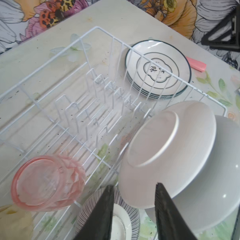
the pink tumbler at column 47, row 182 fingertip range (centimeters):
14.2
